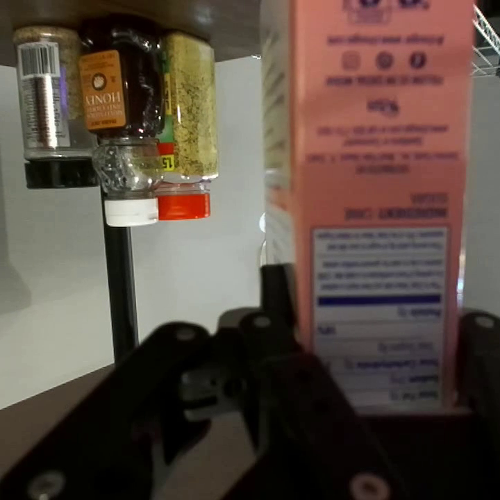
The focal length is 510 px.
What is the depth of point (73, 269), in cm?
71.6
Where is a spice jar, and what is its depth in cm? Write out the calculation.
Position in the image: (47, 44)
Edge pixels: (20, 109), (81, 104)
Span in the image = √((81 − 20)² + (109 − 104)²) = 61 px
Real span ≈ 4.7 cm
Distance from the camera = focal length × real span ÷ span in the image = 510 × 4.7 ÷ 61 = 39.3 cm
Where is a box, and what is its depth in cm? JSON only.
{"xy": [365, 57], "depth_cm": 10.8}
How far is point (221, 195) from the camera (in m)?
0.966
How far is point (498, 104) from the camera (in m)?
2.782
